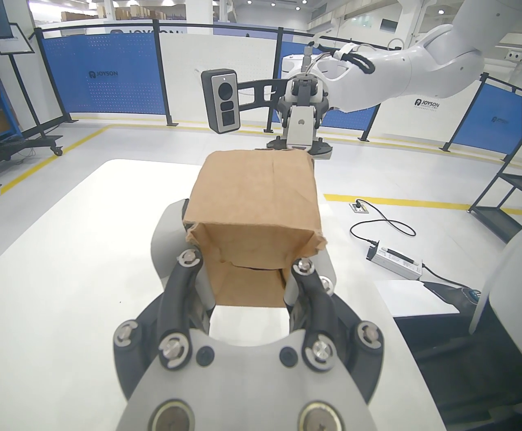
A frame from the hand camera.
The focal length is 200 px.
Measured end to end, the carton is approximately 4.0 inches.
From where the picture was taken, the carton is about 4.2 inches away.
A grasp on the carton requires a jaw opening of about 2.6 inches.
